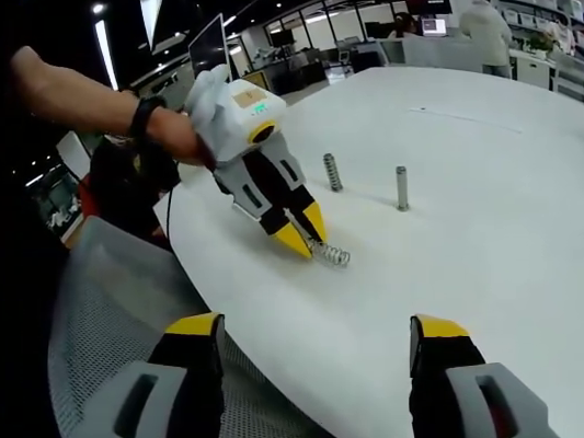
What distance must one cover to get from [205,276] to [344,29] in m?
6.393

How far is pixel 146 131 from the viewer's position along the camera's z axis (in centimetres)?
22.5

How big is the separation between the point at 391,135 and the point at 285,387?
44.2 centimetres

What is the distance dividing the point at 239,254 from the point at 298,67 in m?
5.467

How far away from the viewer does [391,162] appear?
34.0 cm

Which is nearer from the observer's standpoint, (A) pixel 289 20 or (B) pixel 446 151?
(B) pixel 446 151

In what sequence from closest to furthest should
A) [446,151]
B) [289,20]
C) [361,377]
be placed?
[361,377] < [446,151] < [289,20]

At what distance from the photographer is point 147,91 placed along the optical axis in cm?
440.4

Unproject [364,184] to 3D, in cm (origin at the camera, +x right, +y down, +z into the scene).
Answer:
(10.5, -5.1, 32.4)

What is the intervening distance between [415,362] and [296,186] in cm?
20.1

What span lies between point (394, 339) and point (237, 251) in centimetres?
23.2

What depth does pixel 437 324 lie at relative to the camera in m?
0.079

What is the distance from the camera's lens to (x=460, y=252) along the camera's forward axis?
0.192 m

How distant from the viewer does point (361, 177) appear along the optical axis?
33.8 cm

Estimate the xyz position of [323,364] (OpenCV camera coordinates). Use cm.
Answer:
(2.5, 12.6, 17.2)

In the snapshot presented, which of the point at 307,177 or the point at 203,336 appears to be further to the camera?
the point at 307,177

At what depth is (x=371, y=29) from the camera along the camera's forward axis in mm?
3610

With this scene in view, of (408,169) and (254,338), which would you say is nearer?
(254,338)

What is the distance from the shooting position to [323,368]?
0.169m

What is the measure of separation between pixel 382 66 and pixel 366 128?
169.41 inches

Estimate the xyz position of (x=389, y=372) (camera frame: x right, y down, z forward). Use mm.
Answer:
(76, 125, 145)

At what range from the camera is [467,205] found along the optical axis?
0.226 m

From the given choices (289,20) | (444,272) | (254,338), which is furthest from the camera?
(289,20)
